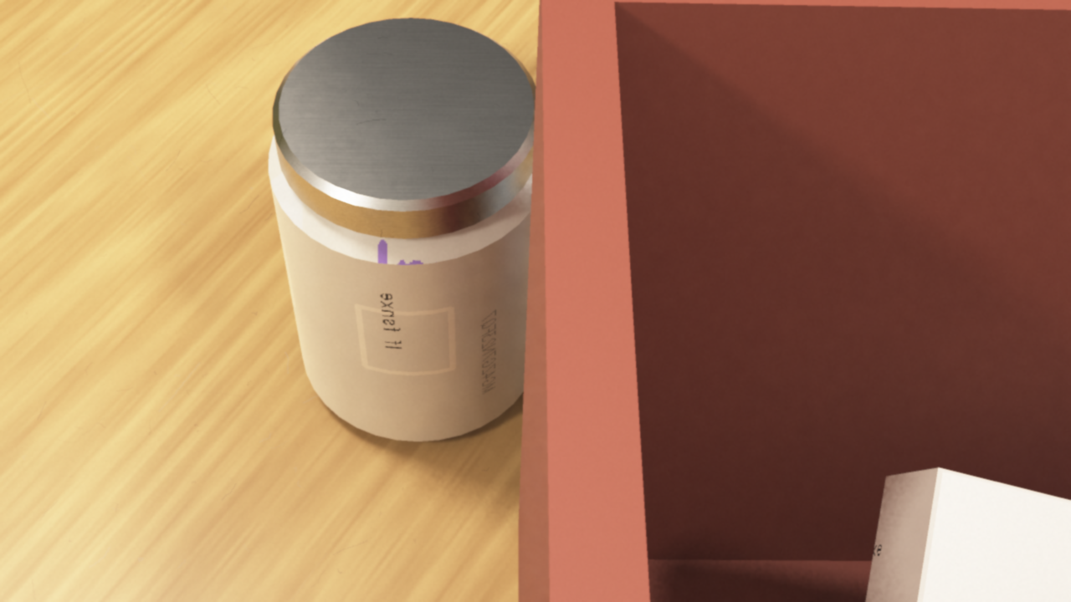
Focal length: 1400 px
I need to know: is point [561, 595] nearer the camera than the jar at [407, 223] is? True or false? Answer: true
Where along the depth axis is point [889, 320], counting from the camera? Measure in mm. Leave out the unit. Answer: 324
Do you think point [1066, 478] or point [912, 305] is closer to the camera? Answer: point [912, 305]
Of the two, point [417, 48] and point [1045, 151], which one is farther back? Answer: point [417, 48]
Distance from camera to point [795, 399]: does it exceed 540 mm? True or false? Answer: false
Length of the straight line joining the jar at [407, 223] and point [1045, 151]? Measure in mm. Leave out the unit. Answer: 157
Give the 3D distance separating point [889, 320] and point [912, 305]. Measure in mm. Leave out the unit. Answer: 7
